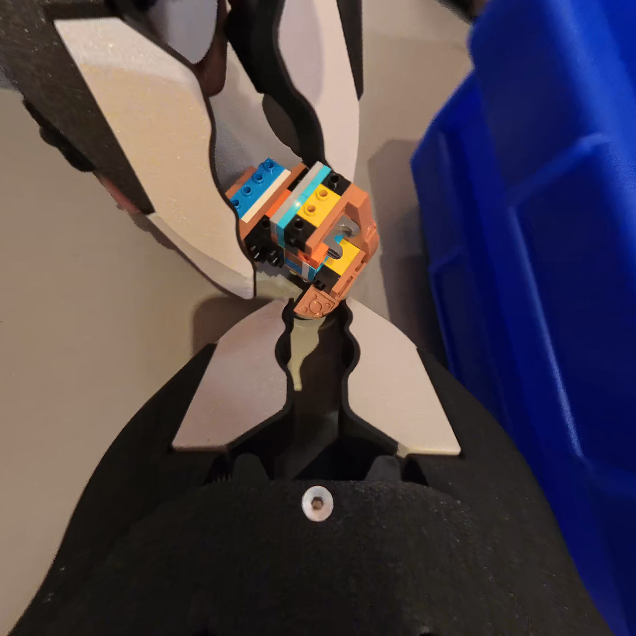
From the camera, how far is pixel (345, 400) (cm)?
Answer:
7.5 centimetres.
distance from pixel (607, 11) to pixel (528, 13) (cm)?
Answer:
3.8 centimetres.
Which is closer to the camera if you compare pixel (34, 377) and pixel (528, 13)?
Answer:
Pixel (528, 13).
Which has the lower depth value, pixel (107, 299) or pixel (147, 126)?
Answer:
Pixel (147, 126).
Estimate, in the real 3D scene, the distance from pixel (107, 299) to pixel (345, 400). In cm, please.
Answer:
13.5 centimetres.
So how far away from us is pixel (474, 152) in this picture (cm)?
Answer:
10.7 centimetres.
